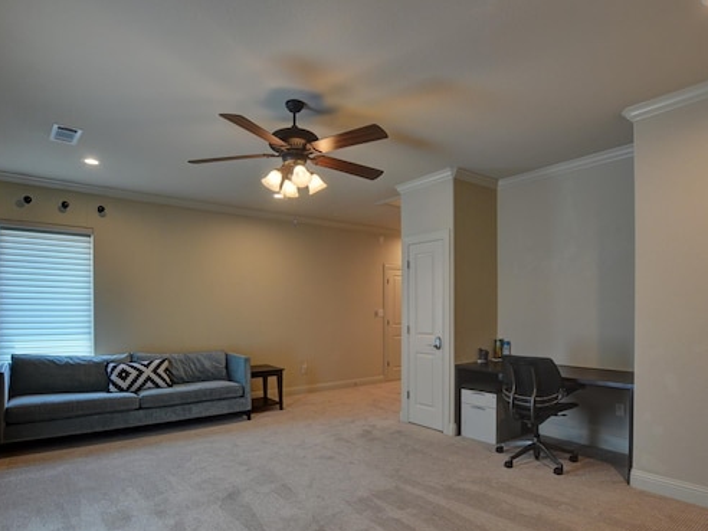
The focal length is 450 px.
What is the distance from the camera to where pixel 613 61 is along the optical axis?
8.65 feet

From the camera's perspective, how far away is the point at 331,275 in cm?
721

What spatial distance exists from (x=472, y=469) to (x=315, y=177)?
2591 mm

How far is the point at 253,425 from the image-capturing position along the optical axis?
4.98m

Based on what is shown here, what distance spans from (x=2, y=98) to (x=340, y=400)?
16.0 ft

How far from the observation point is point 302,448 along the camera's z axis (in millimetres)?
4137

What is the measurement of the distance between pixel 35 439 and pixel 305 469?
2603mm

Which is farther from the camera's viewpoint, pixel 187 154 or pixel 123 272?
pixel 123 272

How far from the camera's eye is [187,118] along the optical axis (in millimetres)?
3371

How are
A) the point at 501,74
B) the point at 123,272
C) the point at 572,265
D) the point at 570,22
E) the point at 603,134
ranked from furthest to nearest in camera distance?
the point at 123,272
the point at 572,265
the point at 603,134
the point at 501,74
the point at 570,22

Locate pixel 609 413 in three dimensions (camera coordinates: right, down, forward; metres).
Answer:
(2.36, 1.37, 4.16)

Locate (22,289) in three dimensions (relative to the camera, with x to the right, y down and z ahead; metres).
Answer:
(-3.57, 0.27, 4.85)

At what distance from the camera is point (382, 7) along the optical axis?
2161mm

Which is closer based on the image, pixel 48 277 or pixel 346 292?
pixel 48 277

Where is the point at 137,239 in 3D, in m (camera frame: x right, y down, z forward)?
(-2.66, -0.31, 5.56)

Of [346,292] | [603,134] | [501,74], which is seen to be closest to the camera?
[501,74]

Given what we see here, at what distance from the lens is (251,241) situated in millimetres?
6450

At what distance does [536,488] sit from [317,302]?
4.37 m

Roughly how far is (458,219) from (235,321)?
3358 millimetres

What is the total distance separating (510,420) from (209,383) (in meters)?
3.29

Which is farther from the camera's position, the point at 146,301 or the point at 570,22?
the point at 146,301

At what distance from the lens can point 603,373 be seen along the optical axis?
3.95m

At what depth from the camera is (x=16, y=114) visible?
333 cm
